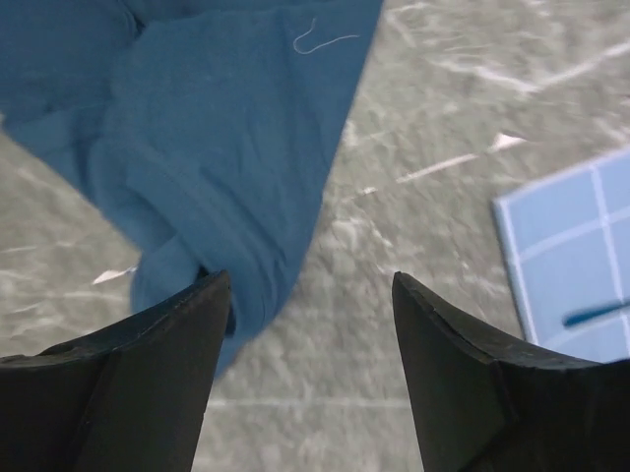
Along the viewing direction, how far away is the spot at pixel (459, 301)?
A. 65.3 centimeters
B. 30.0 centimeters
B
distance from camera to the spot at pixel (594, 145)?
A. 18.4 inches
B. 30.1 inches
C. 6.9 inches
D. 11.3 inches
D
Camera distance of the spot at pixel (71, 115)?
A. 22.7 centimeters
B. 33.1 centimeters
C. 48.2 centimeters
A
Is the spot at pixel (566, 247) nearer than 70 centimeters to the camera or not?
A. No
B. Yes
B
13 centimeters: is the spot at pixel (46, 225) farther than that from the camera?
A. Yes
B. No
A
